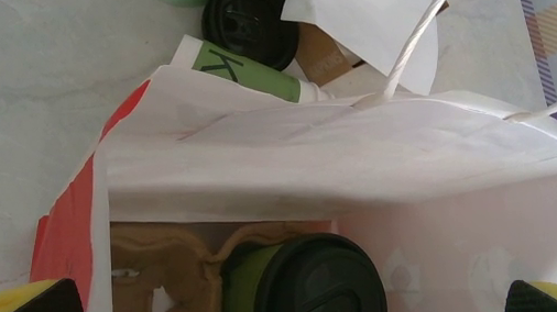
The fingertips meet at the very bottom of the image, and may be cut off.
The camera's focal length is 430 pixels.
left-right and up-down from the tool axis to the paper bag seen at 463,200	right by 97 millimeters, down by 63 millimeters
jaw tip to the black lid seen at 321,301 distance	163 millimeters
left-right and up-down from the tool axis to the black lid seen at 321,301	right by 18 millimeters, down by 117 millimeters
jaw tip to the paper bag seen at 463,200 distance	177 millimeters
